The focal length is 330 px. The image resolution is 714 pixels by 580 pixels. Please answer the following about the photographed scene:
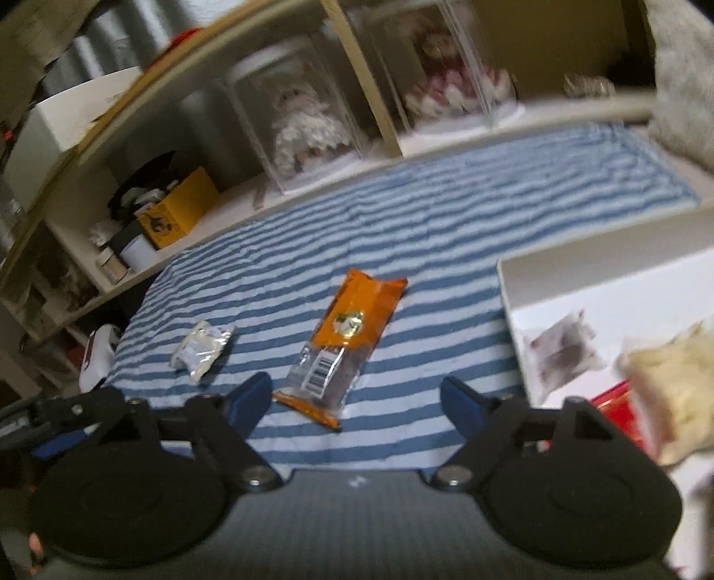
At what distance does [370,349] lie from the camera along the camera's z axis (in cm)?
24.7

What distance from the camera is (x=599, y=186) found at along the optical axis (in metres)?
0.250

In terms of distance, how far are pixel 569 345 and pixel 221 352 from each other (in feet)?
0.909

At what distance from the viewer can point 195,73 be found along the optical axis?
14.93 inches

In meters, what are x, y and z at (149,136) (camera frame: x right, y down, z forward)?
(-0.535, -0.429, 0.653)

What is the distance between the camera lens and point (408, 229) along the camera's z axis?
0.320m

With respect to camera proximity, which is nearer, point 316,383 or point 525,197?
point 316,383

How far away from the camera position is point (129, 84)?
0.471 meters

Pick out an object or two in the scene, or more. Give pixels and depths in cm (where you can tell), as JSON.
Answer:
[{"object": "white box", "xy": [580, 277], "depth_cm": 20.3}, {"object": "orange packet", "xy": [344, 344], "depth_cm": 22.9}, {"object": "fluffy blanket", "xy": [683, 80]}, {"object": "cream packet", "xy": [202, 346], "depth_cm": 28.6}]

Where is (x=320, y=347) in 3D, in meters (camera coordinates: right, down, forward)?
(-0.026, 0.032, 0.235)

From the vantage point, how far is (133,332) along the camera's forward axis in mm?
416

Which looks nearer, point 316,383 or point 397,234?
point 316,383

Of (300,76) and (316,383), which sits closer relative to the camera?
(316,383)

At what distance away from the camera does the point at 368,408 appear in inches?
8.63

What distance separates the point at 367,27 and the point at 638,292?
0.470 m

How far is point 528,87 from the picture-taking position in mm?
474

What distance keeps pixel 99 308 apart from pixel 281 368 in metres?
0.762

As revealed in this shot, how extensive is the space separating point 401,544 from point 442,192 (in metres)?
0.349
